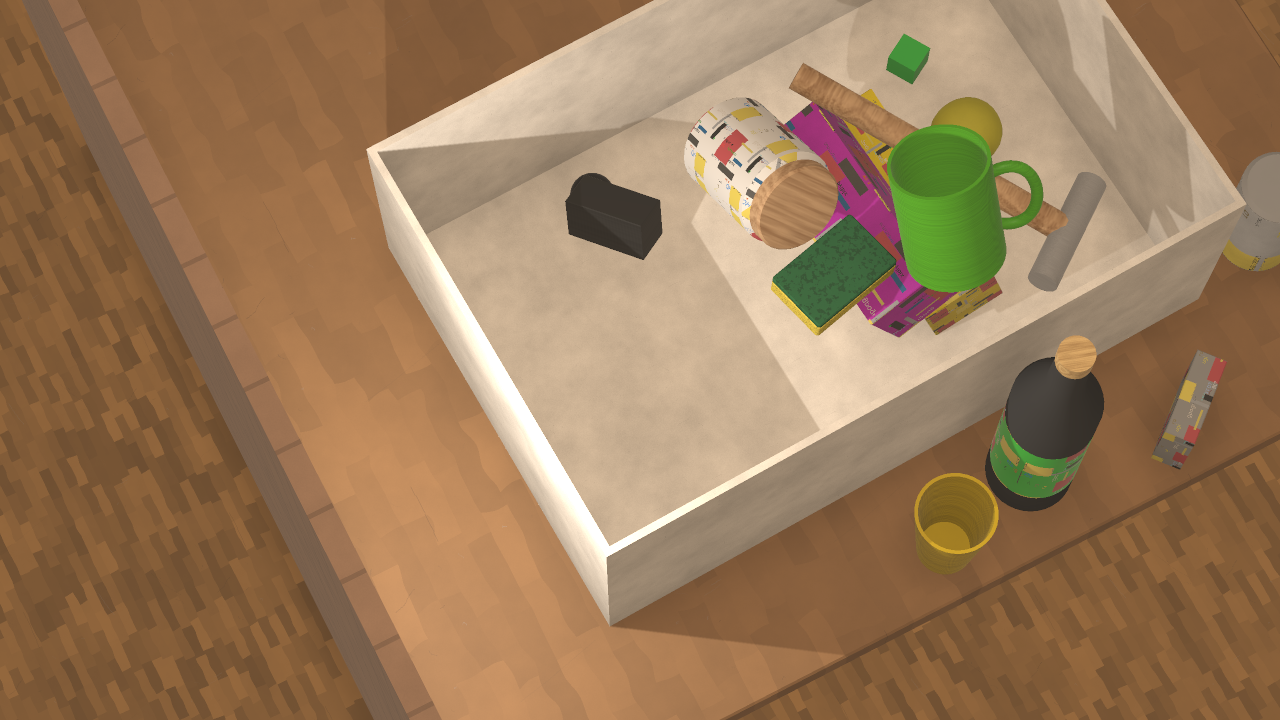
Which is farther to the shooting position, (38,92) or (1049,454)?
(38,92)

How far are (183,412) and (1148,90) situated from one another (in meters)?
1.491

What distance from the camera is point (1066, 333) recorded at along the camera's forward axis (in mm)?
2434

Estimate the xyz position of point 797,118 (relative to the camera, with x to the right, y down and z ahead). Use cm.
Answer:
(13.5, -20.7, 249.3)

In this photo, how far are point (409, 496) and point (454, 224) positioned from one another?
0.255 m

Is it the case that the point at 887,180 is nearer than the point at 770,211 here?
No

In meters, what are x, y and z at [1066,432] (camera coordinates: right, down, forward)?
(0.341, 0.058, 2.329)

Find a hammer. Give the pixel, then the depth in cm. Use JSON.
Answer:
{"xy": [1010, 196], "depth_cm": 247.5}

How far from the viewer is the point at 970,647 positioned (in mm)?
3419

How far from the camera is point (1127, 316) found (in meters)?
2.496

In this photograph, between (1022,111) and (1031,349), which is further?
(1022,111)

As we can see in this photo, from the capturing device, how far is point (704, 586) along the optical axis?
2.495 metres

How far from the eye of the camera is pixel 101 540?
3.465 m

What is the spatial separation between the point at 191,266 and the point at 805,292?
52.8 centimetres

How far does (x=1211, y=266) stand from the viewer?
2.499 metres

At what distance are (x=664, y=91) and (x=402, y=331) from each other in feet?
1.042

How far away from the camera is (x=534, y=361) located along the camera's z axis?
2.560 meters

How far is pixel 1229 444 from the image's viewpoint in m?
2.536

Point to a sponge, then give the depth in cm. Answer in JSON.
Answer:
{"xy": [833, 274], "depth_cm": 240.6}
